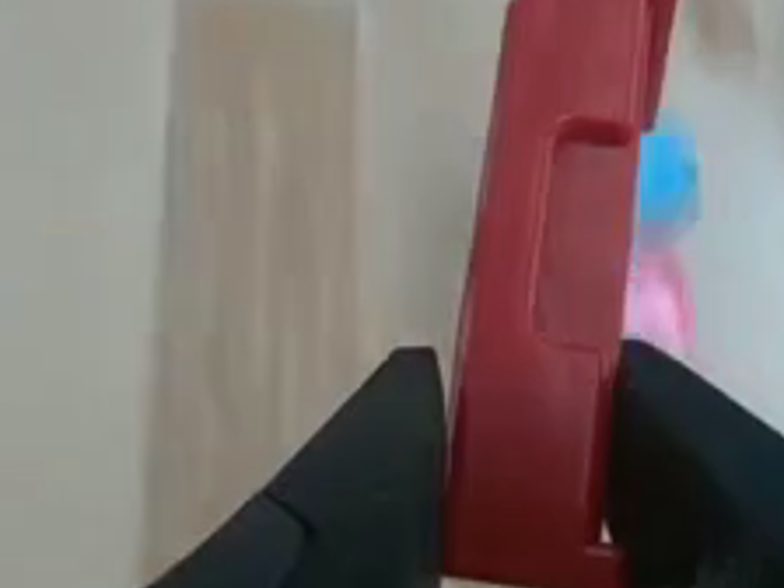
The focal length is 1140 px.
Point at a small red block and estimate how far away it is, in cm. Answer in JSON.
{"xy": [565, 250], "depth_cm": 9.5}
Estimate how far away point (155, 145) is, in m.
0.256
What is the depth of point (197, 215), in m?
0.254
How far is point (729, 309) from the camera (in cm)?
30.5
